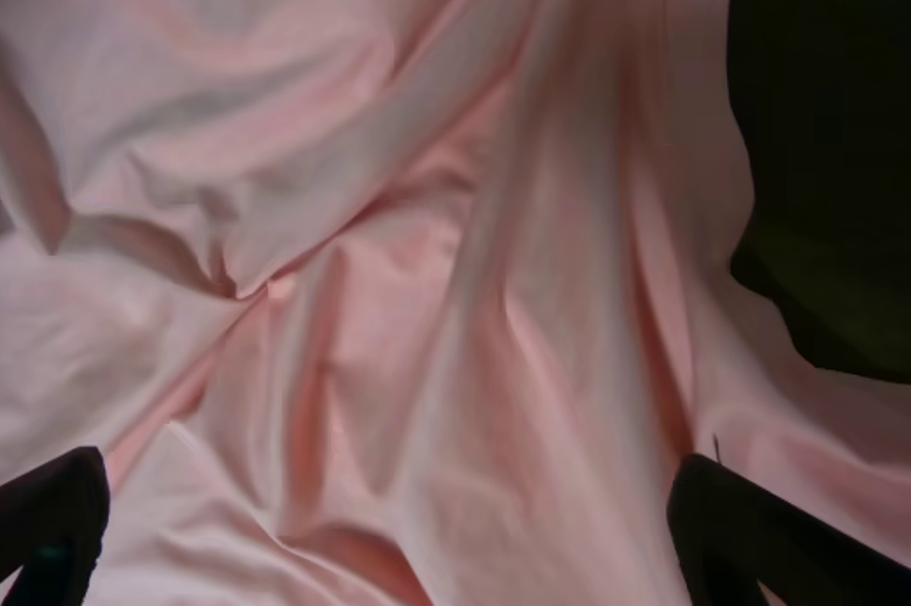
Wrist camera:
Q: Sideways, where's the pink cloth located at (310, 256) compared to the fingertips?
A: Close to 2.8 centimetres left.
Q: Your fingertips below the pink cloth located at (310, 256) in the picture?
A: Yes.
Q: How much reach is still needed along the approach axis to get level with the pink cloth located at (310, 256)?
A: Around 11.3 centimetres forward.
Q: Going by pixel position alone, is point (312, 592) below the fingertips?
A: Yes.
